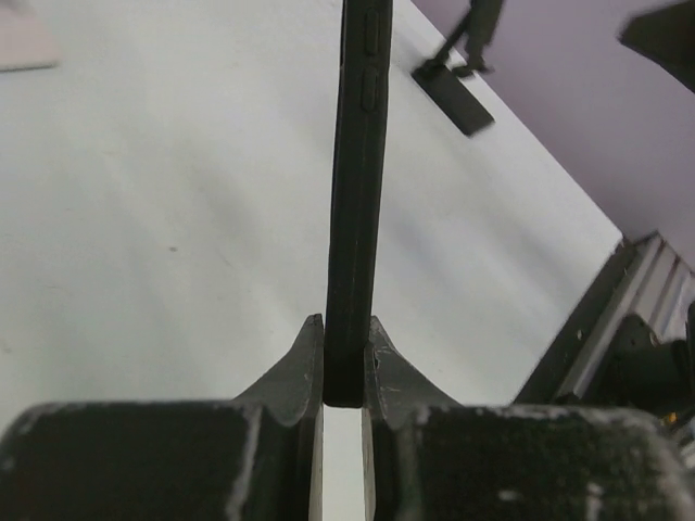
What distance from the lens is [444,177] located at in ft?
1.51

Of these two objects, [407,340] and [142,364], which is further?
[407,340]

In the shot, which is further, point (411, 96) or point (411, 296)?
point (411, 96)

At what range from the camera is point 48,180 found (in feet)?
0.89

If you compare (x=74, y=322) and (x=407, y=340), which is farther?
(x=407, y=340)

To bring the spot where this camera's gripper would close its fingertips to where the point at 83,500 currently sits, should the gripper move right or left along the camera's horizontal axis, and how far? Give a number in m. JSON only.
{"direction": "left", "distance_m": 0.017}

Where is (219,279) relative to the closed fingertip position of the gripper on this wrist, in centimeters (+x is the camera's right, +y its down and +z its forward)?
(-8.8, -0.7, 14.1)

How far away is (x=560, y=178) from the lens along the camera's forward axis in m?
0.58

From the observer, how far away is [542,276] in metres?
0.45

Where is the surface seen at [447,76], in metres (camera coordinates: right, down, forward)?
(0.125, -0.244, 0.548)

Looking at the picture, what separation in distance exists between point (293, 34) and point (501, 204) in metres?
0.30

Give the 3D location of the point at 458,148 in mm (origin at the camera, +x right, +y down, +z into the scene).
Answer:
(127, -137, 499)

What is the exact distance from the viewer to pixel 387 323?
0.33m

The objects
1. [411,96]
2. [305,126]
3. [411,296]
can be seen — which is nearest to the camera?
[411,296]

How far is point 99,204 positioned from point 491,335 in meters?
0.33

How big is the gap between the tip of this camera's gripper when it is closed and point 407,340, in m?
0.20

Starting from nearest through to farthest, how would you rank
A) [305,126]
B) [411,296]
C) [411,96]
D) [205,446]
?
[205,446], [411,296], [305,126], [411,96]

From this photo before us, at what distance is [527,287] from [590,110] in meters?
0.34

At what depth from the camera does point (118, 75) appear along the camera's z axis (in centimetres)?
33.4

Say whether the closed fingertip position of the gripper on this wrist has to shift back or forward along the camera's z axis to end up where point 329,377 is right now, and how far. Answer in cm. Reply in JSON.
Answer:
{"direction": "back", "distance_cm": 6.2}

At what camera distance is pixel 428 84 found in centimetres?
52.5

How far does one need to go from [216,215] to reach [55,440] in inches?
11.62

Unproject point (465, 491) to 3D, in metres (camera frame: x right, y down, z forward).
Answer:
(0.008, 0.016, 0.030)

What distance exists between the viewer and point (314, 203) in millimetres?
360

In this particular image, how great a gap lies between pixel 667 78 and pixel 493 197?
296mm

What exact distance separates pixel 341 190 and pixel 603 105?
642mm

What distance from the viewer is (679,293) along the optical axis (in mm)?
560
